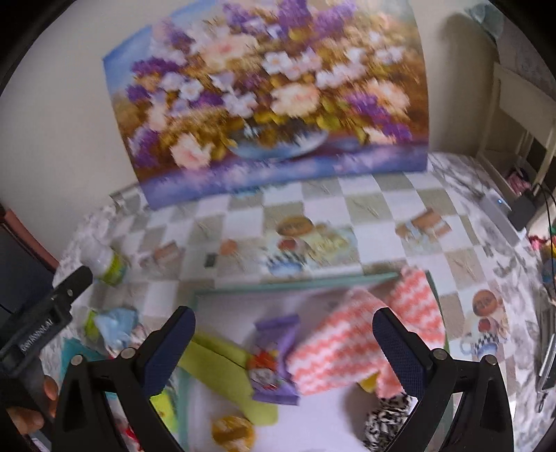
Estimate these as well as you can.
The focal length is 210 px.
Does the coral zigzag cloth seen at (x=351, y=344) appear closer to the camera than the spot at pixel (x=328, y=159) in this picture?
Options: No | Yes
Yes
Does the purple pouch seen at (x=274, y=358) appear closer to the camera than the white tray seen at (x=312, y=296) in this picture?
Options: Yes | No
Yes
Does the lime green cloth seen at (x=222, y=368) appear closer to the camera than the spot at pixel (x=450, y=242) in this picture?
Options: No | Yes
Yes
